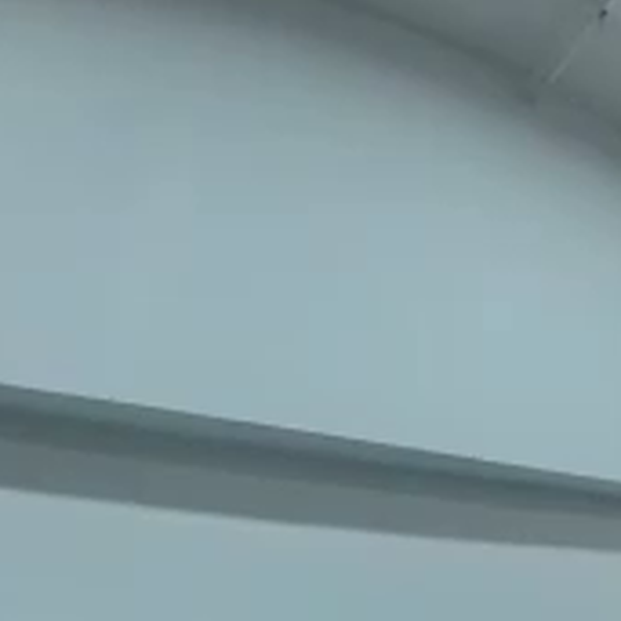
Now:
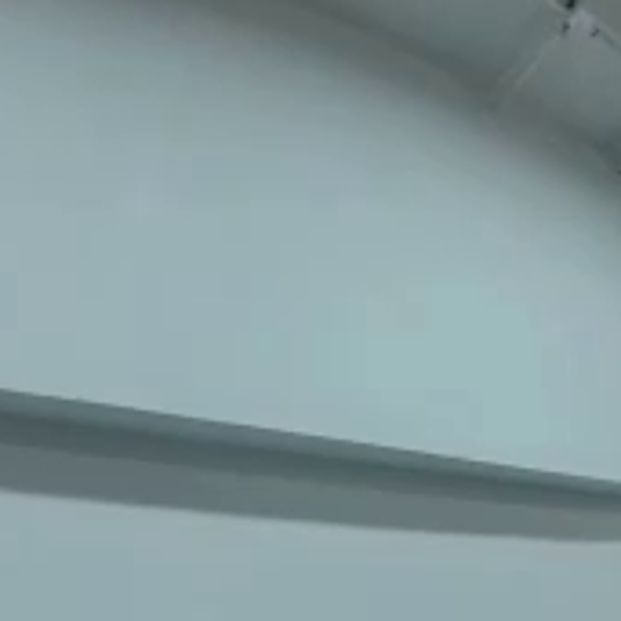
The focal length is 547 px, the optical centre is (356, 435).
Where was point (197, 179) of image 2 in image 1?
[222, 175]
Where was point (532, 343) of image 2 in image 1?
[575, 341]
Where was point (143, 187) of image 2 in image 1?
[166, 183]
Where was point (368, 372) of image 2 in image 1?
[399, 371]
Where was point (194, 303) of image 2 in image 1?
[216, 300]
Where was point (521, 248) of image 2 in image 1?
[562, 243]
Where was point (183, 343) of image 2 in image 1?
[204, 340]
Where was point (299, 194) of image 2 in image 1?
[328, 189]
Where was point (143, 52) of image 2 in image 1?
[168, 52]
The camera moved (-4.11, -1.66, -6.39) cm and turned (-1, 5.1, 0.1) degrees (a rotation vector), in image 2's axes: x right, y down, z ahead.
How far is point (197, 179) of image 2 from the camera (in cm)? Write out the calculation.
In image 1: (222, 175)
Lens distortion: too large to triangulate
Depth by eye ≈ 124.6 cm
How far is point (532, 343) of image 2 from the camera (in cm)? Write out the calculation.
In image 1: (575, 341)
Lens distortion: too large to triangulate
Depth by eye ≈ 160.1 cm
